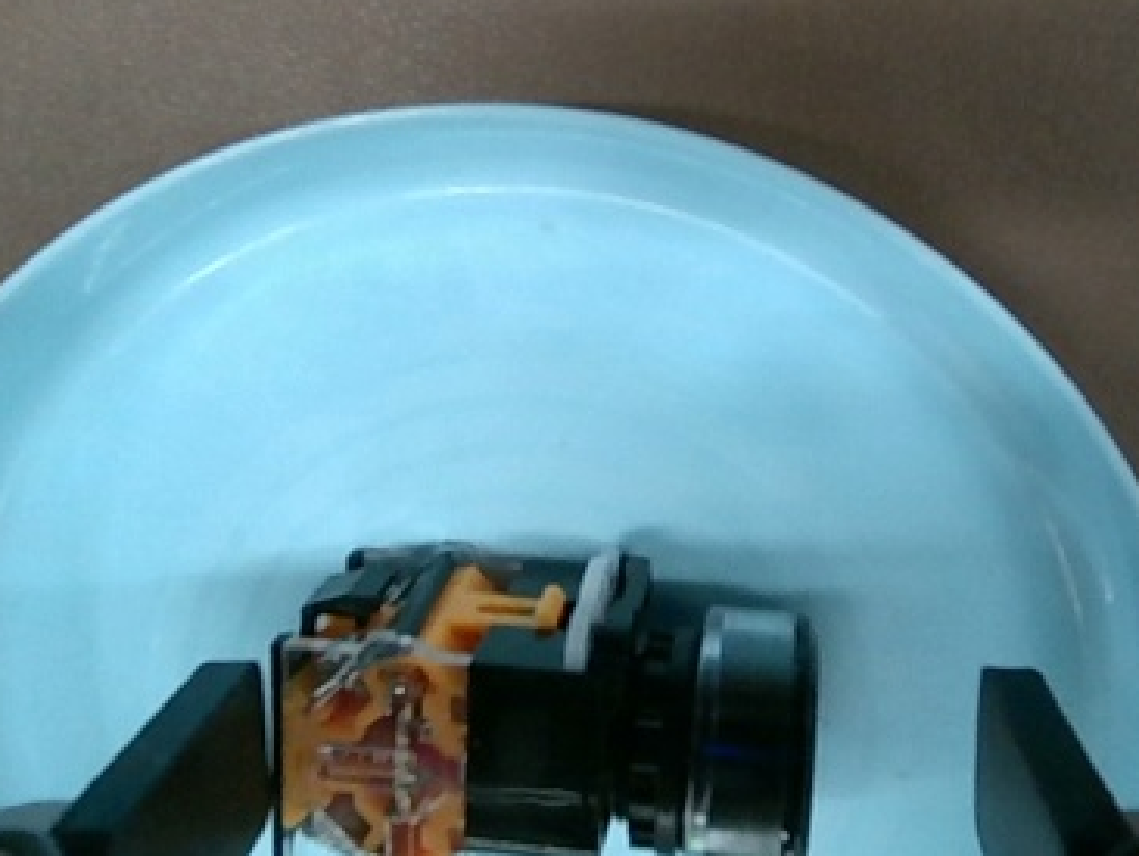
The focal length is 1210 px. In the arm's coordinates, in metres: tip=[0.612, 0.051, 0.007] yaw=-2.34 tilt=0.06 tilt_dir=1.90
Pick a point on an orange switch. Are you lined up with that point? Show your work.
Orange switch: at (543, 729)
Spot straight below the gripper: (621, 734)
Offset right in the image ≈ -0.008 m
Offset up in the image ≈ 0.011 m
Image right, in the arm's axes = (cos(yaw), sin(yaw)) = (cos(-2.34), sin(-2.34)) = (-0.696, -0.718)
Image up, in the arm's axes = (-sin(yaw), cos(yaw)) = (0.718, -0.696)
Move = offset right * image right + offset up * image up = -0.008 * (-0.696, -0.718) + 0.011 * (0.718, -0.696) = (0.013, -0.002) m
Target = tip + move = (0.612, 0.051) + (0.013, -0.002) = (0.625, 0.049) m
Length of the move = sqrt(0.013^2 + (-0.002)^2) = 0.013 m
Lined up (within 0.02 m)? 0.013 < 0.02, so yes
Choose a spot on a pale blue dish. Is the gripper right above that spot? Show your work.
Pale blue dish: at (66, 421)
Spot straight below the gripper: (621, 734)
Offset right in the image ≈ -0.074 m
Offset up in the image ≈ 0.044 m
Image right, in the arm's axes = (cos(yaw), sin(yaw)) = (cos(-2.34), sin(-2.34)) = (-0.696, -0.718)
Image up, in the arm's axes = (-sin(yaw), cos(yaw)) = (0.718, -0.696)
Move = offset right * image right + offset up * image up = -0.074 * (-0.696, -0.718) + 0.044 * (0.718, -0.696) = (0.083, 0.023) m
Target = tip + move = (0.612, 0.051) + (0.083, 0.023) = (0.695, 0.074) m
Length of the move = sqrt(0.083^2 + 0.023^2) = 0.086 m
Lined up (within 0.02 m)? 0.086 >= 0.02, so no
